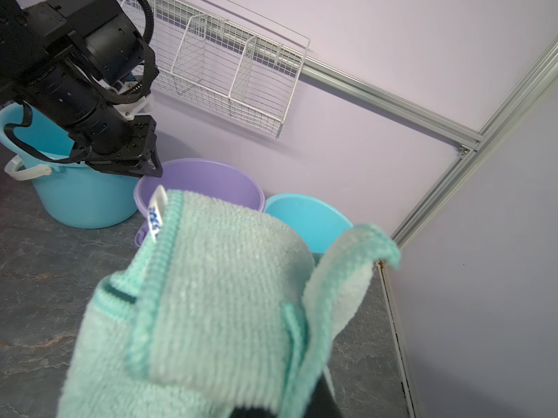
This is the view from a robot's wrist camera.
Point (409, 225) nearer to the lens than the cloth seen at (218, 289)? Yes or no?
No
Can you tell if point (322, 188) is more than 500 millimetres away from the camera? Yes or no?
Yes
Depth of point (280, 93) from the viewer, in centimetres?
It's roughly 56.3 centimetres from the lens.
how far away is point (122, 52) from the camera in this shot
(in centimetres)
Maybe 24.2 centimetres.
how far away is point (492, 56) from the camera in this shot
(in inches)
Somewhere near 19.0 inches.
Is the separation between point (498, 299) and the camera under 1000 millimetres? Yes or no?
Yes
